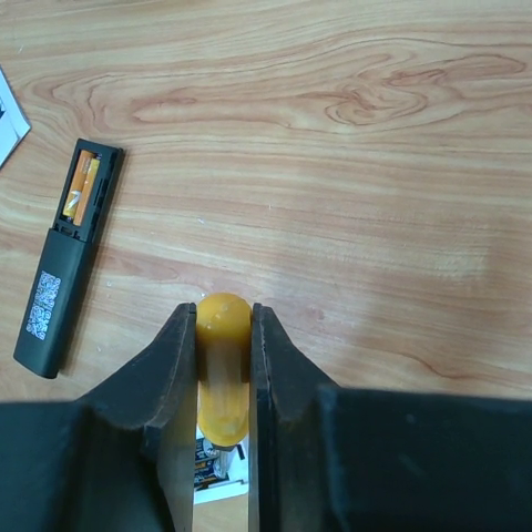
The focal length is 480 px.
[request] If a grayscale depth render shows close things white and distant things black, which would be blacker, the yellow-handled screwdriver at (223, 377) or the black remote at (67, 261)? Return JSON.
[reply] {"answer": "the black remote"}
[request] If detections are sorted by top-left-origin y in ascending order, which comes first, the black remote at (67, 261) or the yellow-handled screwdriver at (223, 377)? Return JSON.
[reply] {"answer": "the black remote"}
[request] To stretch a string straight from the camera to one object, which needs the shorter string, the yellow-handled screwdriver at (223, 377) or the black remote at (67, 261)? Return JSON.
[reply] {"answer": "the yellow-handled screwdriver"}
[request] Which way, left or right in the camera's view, would the black remote at (67, 261) move if kicked on the side turned away from the yellow-handled screwdriver at (223, 377)? Return JSON.
[reply] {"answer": "right"}
